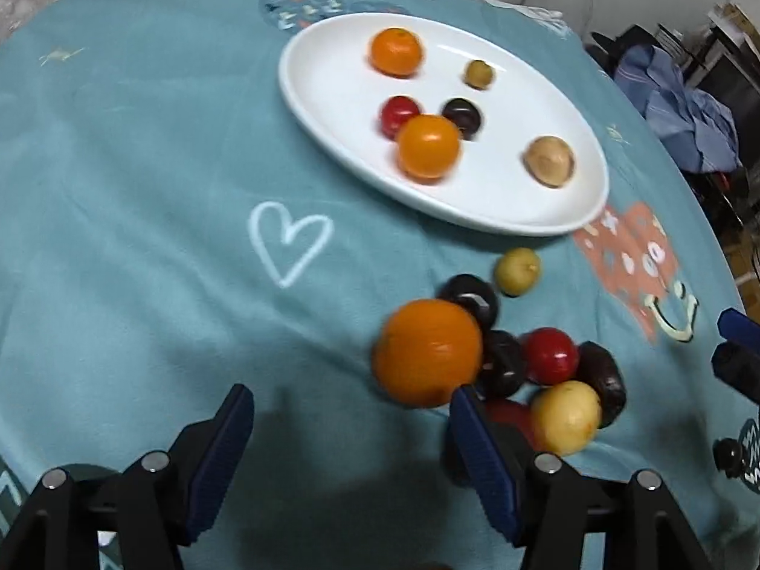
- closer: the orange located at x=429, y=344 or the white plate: The orange
